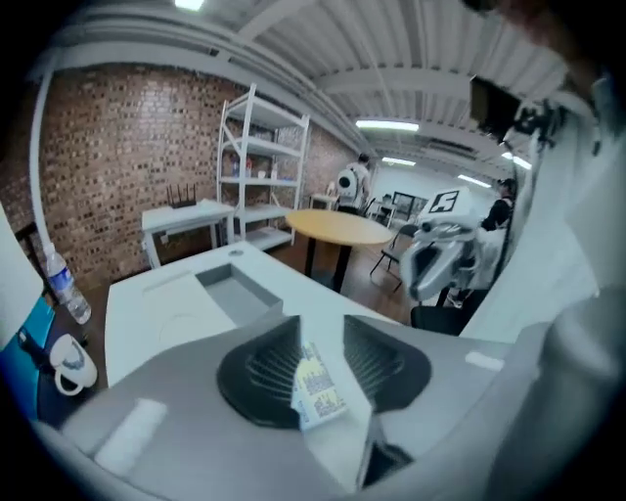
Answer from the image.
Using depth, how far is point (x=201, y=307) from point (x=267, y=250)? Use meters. Best guess: 2.161m.
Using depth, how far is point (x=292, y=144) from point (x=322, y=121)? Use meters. Best guess: 1.205m.
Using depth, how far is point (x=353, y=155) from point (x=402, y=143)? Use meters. Best guess: 1.921m.
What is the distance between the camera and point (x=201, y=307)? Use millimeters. Maybe 236mm.
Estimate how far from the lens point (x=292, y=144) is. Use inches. 106.1in from the camera.
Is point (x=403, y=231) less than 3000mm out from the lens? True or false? True.
